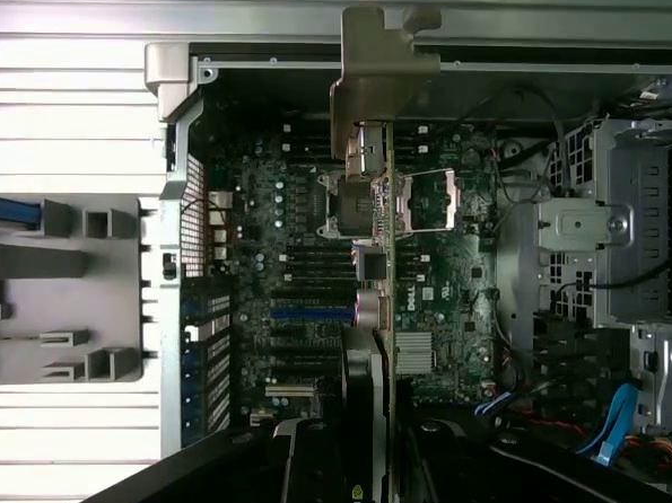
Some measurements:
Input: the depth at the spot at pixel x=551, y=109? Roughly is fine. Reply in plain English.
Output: Roughly 40 centimeters from the viewpoint.
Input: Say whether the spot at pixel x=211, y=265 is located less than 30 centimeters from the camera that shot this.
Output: no
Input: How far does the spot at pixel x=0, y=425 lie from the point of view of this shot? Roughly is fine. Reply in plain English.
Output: About 49 centimeters.
